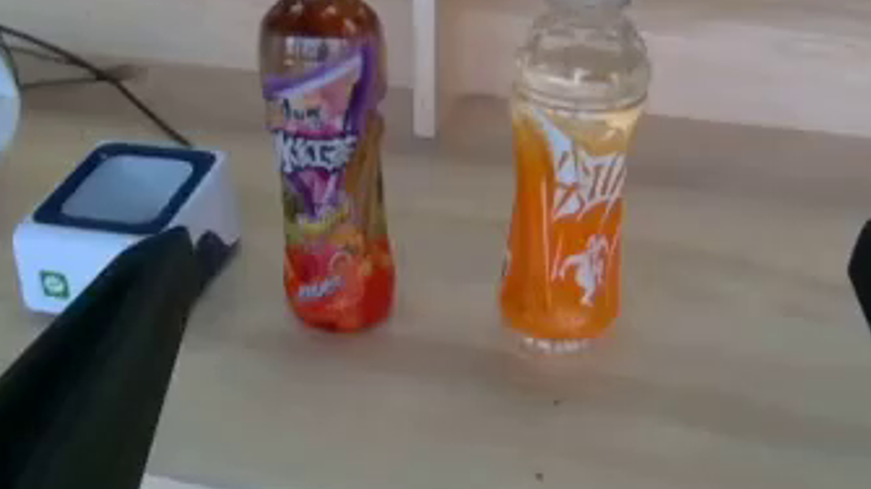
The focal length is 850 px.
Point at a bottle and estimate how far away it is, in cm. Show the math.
Position in the image: (583, 61)
Edge pixels: (513, 127), (627, 142)
Size in the image = √((627 − 513)² + (142 − 127)²) = 115 px
True size ≈ 5.2 cm
Depth = focal length × true size ÷ size in the image = 850 × 5.2 ÷ 115 = 38.4 cm
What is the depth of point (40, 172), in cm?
65.8
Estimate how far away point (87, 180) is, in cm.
51.6
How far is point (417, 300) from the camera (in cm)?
52.4
